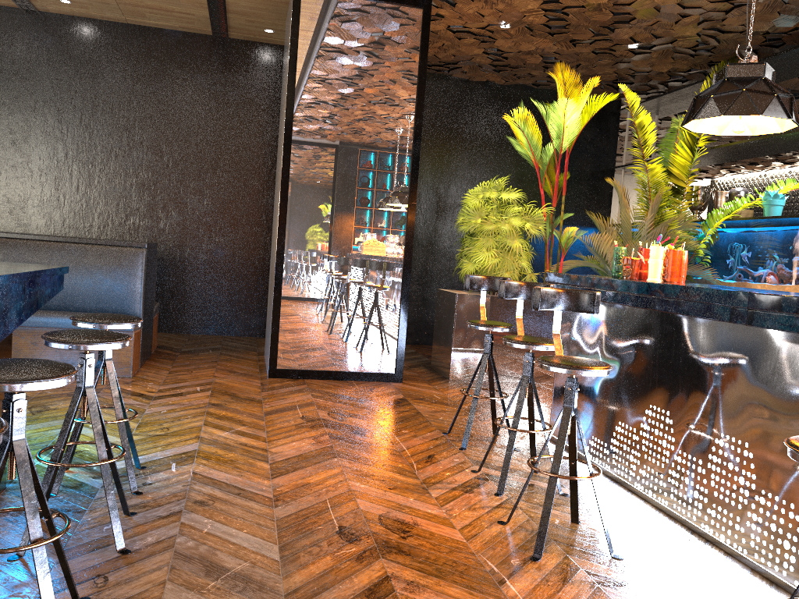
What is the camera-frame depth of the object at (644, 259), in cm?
438.6
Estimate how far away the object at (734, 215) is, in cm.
774.6
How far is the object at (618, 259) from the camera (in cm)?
440.8
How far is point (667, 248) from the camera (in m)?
4.265
